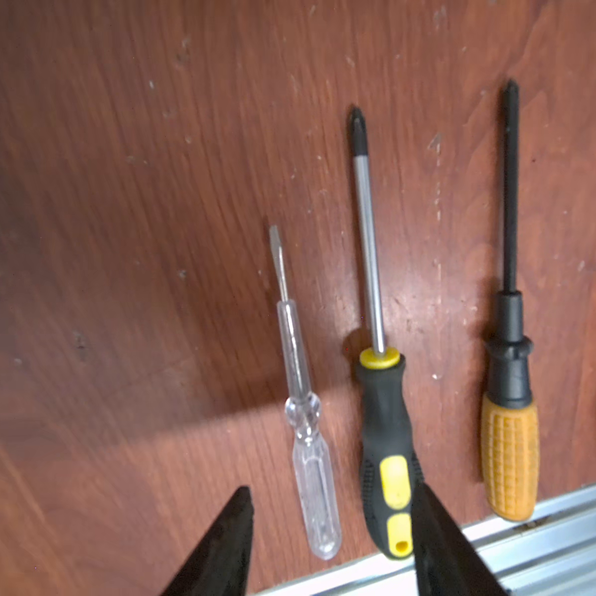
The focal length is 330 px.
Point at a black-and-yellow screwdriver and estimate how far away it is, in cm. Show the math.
Location: (390, 470)
Opposite edges: (366, 131), (397, 558)
Apparent size = sqrt((397 - 366)^2 + (558 - 131)^2) = 428 px
Physical size ≈ 14.8 cm
Depth = focal length * physical size / apparent size = 330 * 14.8 / 428 = 11.4 cm
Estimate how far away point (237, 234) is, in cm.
10.7
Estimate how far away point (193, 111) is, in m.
0.10
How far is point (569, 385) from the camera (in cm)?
15.5
